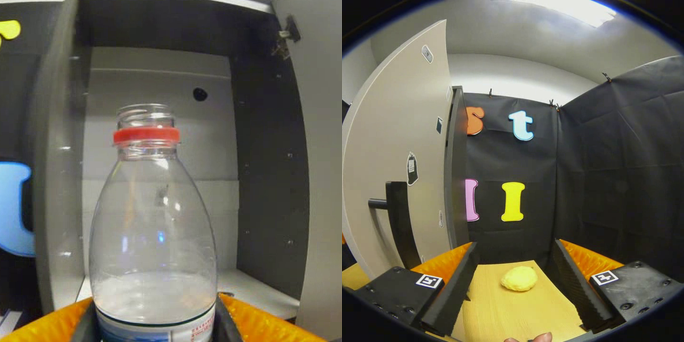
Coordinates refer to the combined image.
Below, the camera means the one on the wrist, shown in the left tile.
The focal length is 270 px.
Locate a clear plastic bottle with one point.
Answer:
(153, 260)

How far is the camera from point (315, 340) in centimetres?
7.4

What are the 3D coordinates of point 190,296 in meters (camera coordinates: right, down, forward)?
(0.008, 0.057, 0.097)

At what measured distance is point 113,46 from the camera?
1.978ft

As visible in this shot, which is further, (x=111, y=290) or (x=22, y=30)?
(x=22, y=30)

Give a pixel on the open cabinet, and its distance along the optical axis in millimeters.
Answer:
[196, 135], 630 millimeters

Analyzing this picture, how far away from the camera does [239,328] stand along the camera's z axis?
0.095 metres

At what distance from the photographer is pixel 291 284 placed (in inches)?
15.40

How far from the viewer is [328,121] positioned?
1.028ft

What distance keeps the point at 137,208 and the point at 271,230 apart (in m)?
0.439

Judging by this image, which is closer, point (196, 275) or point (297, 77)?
point (196, 275)

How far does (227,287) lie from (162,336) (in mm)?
445

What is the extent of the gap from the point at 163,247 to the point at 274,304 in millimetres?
395

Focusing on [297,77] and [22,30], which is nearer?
[297,77]

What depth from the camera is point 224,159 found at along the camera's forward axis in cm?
63.8

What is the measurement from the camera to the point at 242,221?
23.68 inches

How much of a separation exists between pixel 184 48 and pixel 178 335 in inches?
27.29

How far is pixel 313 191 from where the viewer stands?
1.137 feet

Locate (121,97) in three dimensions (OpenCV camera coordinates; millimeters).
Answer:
(-115, -198, 601)
